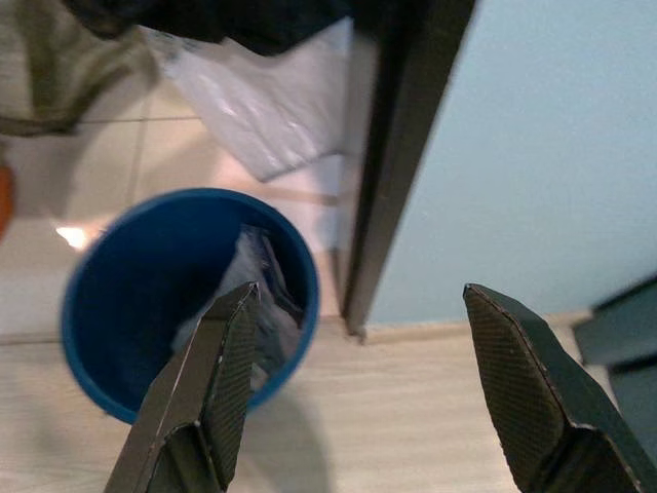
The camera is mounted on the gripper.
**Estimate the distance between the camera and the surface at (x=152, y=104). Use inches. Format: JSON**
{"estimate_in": 40}

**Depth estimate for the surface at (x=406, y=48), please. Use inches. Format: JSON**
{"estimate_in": 9}

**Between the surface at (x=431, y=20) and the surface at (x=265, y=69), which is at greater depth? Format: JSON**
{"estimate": "surface at (x=265, y=69)"}

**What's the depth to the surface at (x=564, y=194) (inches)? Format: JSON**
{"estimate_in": 14}

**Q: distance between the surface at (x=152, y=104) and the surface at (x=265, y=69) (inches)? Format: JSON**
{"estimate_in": 22}

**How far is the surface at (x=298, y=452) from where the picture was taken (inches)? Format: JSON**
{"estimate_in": 27}

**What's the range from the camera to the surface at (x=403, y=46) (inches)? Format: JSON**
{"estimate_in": 9}

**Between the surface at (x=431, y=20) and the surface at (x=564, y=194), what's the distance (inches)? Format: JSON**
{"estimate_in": 9}

